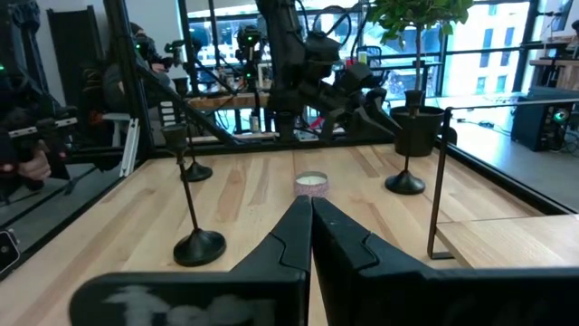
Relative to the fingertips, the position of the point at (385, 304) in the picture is lower.
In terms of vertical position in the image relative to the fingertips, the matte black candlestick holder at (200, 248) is further down.
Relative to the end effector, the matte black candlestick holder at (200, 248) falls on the left.
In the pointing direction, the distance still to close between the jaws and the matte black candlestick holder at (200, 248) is 8.4 in.
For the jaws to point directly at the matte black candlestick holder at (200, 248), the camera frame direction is down.
